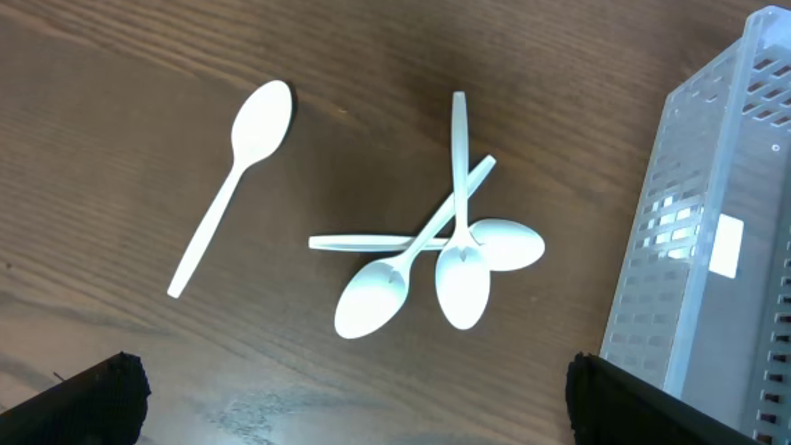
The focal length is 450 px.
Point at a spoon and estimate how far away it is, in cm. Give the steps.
Pixel: (260, 123)
Endpoints: (174, 298), (282, 81)
Size in pixels = √((282 − 174)² + (298 − 81)²) = 242 px
Real size ≈ 17.1 cm
Distance = focal length × real size ÷ size in pixels = 450 × 17.1 ÷ 242 = 31.8 cm
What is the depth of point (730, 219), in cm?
33.0
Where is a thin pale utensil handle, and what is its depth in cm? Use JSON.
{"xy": [481, 170], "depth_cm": 33.0}
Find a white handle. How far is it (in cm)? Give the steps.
Pixel: (199, 242)
Endpoints: (173, 296), (237, 167)
Size in pixels = √((237 − 173)² + (296 − 167)²) = 144 px
Real size ≈ 10.0 cm
Distance = focal length × real size ÷ size in pixels = 450 × 10.0 ÷ 144 = 31.2 cm
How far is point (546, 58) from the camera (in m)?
0.353
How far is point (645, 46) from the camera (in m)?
0.358
